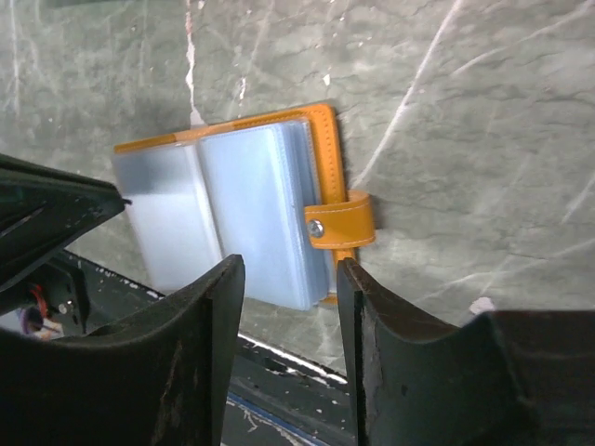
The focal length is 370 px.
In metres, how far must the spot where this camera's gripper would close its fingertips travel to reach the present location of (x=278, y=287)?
0.053

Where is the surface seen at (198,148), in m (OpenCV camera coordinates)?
(-0.060, -0.041, 0.205)

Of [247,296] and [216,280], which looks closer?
[216,280]

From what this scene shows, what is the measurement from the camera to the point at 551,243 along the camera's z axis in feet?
0.471

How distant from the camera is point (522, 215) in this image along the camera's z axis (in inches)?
5.73

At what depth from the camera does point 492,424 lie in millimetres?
38

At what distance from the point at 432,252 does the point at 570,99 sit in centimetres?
7.8

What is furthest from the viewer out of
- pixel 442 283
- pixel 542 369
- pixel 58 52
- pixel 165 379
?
pixel 58 52

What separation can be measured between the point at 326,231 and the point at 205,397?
9.2cm

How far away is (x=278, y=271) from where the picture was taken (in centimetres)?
19.4

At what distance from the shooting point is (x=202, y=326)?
0.095 meters

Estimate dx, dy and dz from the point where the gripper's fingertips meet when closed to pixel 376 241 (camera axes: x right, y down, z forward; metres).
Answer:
(0.038, -0.007, 0.031)

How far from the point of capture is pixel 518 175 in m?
0.142

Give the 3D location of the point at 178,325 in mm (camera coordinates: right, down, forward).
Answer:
(-28, 23, 80)

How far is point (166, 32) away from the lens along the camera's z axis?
0.202 metres

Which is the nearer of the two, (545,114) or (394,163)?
(545,114)

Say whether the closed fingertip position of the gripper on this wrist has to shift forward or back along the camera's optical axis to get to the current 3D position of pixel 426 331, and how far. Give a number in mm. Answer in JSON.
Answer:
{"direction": "back", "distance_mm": 79}

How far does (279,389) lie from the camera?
0.247 meters

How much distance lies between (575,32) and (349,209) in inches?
3.99

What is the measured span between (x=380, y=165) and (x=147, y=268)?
0.198m

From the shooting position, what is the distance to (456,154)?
0.151 metres

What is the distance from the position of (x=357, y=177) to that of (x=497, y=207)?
0.202ft

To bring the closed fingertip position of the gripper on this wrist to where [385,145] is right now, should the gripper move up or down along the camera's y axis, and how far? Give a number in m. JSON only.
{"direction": "up", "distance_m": 0.050}

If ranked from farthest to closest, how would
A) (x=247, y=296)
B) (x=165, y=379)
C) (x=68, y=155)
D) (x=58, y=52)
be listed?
(x=68, y=155) > (x=58, y=52) > (x=247, y=296) > (x=165, y=379)

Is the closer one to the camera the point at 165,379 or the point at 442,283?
the point at 165,379

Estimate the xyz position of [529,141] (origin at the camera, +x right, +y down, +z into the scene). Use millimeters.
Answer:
(85, -30, 137)

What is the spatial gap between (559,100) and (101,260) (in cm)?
32.7
